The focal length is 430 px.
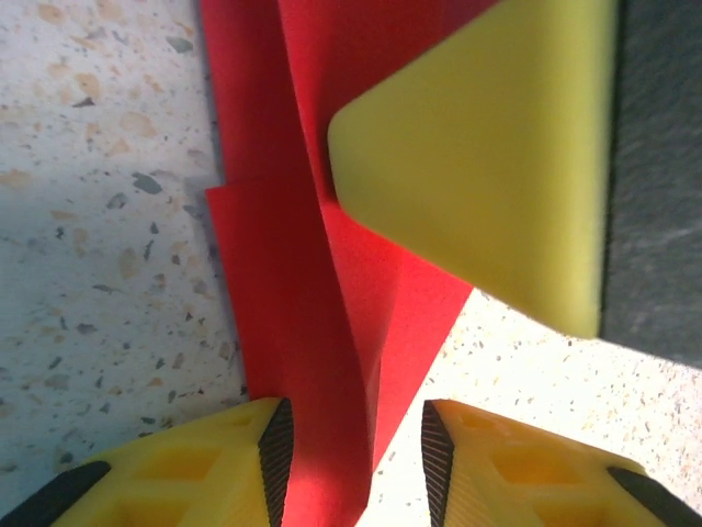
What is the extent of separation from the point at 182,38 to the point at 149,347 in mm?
58

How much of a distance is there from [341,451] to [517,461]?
0.128 feet

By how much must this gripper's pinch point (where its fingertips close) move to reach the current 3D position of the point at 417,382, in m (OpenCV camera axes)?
(0.016, -0.003, 0.018)

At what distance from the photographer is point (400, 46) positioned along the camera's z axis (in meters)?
0.08

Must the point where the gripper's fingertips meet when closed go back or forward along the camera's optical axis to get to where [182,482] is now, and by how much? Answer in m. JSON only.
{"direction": "back", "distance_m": 0.034}

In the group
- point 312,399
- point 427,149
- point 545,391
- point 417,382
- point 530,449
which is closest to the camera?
point 427,149

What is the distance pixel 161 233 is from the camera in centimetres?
8.0

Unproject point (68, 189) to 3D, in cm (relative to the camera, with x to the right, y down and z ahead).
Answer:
(-4.8, -1.3, 7.2)

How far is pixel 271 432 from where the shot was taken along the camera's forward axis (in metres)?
0.08

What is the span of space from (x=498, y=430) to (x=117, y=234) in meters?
0.07

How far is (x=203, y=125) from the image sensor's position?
3.22 inches

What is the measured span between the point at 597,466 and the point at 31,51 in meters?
0.11

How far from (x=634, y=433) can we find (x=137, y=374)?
191mm

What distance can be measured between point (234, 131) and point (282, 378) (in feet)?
0.16

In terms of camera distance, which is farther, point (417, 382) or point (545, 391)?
point (545, 391)

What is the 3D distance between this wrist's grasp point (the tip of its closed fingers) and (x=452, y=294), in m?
0.04

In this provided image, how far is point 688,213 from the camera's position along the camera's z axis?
0.04m

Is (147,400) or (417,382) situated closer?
(147,400)

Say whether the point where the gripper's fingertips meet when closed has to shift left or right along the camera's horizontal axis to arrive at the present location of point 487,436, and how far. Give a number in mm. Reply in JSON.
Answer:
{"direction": "right", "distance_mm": 22}

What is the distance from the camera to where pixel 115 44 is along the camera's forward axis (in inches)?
2.89

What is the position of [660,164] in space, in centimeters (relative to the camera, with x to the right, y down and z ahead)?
(2.6, -0.8, 3.6)

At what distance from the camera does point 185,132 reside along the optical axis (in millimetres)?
80

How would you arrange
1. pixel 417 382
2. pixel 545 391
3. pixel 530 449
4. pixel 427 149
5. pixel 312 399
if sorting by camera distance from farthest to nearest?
pixel 545 391 > pixel 417 382 > pixel 312 399 > pixel 530 449 > pixel 427 149

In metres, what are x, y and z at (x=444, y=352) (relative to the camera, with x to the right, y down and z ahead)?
(0.026, 0.025, 0.119)

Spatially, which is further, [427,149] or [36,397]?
[36,397]

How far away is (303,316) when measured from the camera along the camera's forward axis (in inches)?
3.26

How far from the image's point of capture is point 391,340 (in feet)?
0.34
